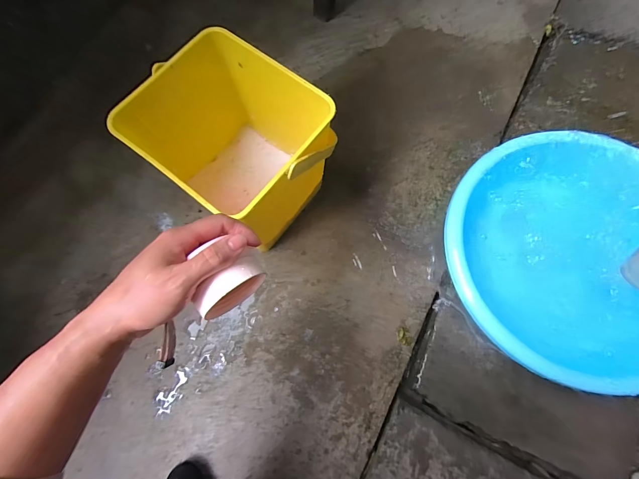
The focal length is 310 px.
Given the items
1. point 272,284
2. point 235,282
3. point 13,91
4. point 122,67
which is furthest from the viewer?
point 122,67

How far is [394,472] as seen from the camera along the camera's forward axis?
1.631 ft

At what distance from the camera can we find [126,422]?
51.0 centimetres

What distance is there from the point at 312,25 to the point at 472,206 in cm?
61.7

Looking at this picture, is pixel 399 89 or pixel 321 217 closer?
pixel 321 217

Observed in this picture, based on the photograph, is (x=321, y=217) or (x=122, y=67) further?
(x=122, y=67)

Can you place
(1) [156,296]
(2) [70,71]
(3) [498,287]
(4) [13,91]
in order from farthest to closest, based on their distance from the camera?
(2) [70,71], (4) [13,91], (3) [498,287], (1) [156,296]

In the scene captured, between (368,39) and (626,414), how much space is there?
89.2 centimetres

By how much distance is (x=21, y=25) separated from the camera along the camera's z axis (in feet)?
2.102

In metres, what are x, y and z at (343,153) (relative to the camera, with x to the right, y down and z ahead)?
(0.051, -0.182, 0.668)

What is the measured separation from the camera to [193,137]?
1.880 ft

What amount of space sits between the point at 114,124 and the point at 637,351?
29.83 inches

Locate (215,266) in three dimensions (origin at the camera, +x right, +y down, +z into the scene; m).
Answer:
(-0.080, 0.021, 0.241)

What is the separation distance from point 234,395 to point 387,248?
1.240 feet

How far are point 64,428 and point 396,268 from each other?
0.505 metres

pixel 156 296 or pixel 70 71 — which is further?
pixel 70 71

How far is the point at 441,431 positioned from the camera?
51.3 cm

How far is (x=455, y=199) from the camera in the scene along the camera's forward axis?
490 mm

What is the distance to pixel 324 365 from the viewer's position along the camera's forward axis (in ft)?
1.799

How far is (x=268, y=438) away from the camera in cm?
51.2

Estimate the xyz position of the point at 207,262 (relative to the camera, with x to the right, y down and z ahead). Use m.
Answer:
(-0.084, 0.017, 0.236)

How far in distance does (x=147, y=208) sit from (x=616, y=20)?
1.133m

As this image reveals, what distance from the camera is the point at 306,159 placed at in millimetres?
418
